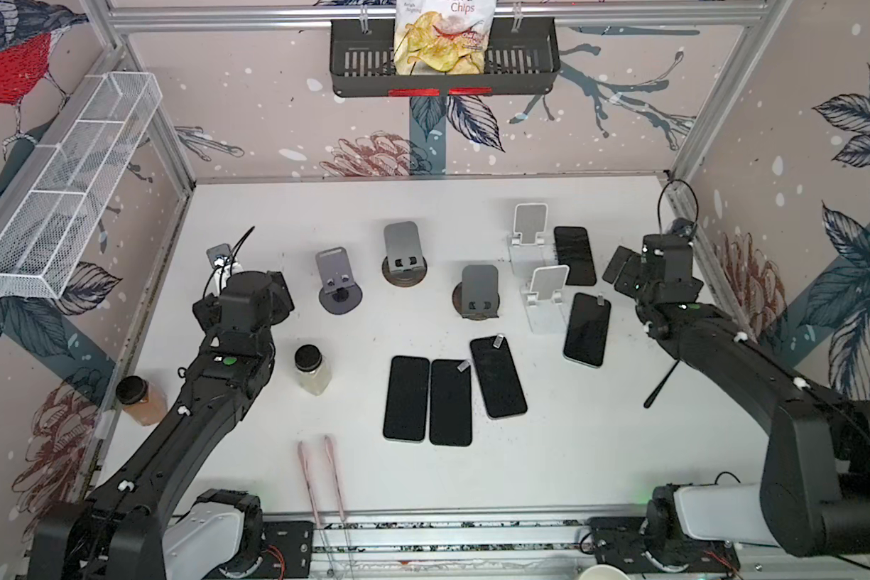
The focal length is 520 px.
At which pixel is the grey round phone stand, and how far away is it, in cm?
(341, 293), 102.0 cm
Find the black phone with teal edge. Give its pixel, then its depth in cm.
(585, 342), 111.8 cm
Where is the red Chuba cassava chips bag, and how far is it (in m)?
(442, 23), 0.874 m
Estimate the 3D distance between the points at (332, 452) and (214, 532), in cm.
26.2
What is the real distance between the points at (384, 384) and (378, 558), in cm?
25.8
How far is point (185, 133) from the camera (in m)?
1.176
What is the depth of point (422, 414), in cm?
86.8
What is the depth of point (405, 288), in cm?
102.2
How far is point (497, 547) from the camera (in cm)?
75.8
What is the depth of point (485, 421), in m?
0.869
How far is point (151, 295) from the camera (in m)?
1.089
